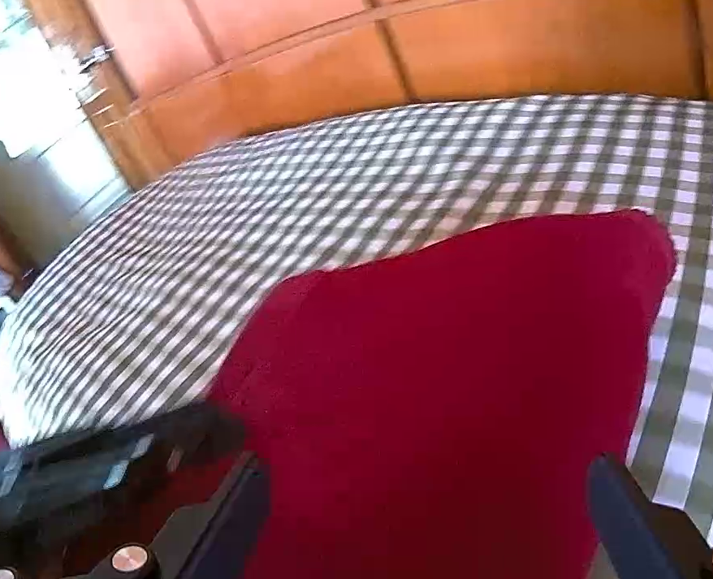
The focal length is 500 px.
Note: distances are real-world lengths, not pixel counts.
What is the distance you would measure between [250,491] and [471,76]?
0.60 metres

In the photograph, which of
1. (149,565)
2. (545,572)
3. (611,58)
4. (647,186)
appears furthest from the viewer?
(611,58)

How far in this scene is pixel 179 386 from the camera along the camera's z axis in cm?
34.2

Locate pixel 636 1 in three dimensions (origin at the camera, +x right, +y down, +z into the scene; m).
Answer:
(0.278, -0.315, 0.402)

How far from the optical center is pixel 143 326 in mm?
427

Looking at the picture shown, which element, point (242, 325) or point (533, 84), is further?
point (533, 84)

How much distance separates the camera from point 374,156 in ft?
1.58

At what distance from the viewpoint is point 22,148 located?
2.66 m

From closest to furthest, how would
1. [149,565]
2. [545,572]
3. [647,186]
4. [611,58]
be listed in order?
[149,565] < [545,572] < [647,186] < [611,58]

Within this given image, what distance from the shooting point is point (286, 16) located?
659mm

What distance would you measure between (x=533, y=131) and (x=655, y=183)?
13.4cm

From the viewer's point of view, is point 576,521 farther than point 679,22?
No

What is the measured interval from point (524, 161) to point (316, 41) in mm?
440

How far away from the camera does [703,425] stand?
17.1 cm

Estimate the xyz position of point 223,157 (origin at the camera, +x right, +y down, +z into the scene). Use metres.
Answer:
(-0.195, -0.192, 0.691)

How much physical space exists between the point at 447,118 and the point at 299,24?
334 mm

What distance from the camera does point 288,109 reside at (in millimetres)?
798

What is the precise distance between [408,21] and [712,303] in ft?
1.69

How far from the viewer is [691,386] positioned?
18.6 cm

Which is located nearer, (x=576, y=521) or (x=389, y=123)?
(x=576, y=521)

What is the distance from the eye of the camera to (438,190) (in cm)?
38.6

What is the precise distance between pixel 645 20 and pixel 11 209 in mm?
3470

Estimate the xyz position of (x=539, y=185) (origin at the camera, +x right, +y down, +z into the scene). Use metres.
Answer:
(0.129, -0.077, 0.337)
